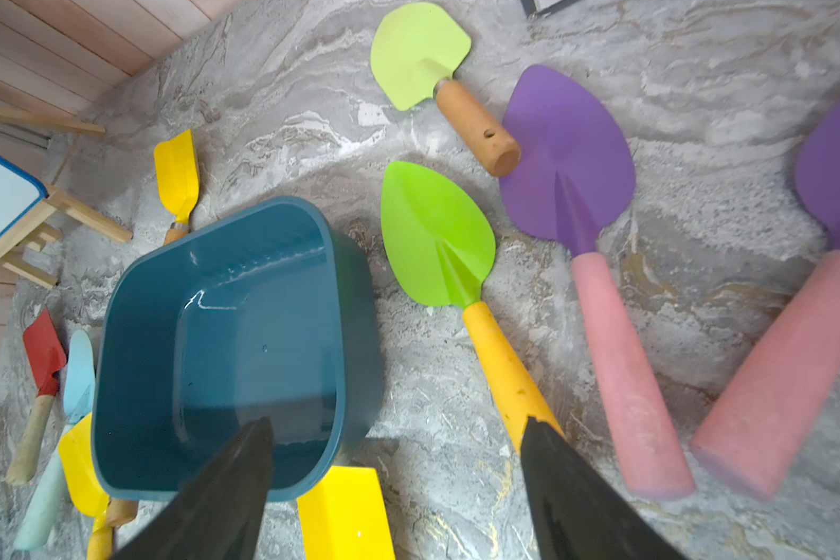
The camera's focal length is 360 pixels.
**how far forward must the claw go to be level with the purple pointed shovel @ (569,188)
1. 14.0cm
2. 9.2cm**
1

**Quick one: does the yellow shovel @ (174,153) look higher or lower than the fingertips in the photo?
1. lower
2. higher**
2

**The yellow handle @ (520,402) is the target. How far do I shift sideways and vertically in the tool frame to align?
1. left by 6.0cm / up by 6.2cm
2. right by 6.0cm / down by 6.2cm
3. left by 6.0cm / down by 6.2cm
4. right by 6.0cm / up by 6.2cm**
2

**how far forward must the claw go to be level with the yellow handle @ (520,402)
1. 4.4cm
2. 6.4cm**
2

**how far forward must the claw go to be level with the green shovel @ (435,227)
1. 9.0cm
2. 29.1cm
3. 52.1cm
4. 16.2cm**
4

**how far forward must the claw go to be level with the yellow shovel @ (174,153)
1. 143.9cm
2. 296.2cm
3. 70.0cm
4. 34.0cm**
4

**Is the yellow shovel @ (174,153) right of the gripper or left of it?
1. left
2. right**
1

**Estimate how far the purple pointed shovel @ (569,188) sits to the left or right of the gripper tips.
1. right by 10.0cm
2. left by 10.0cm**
1

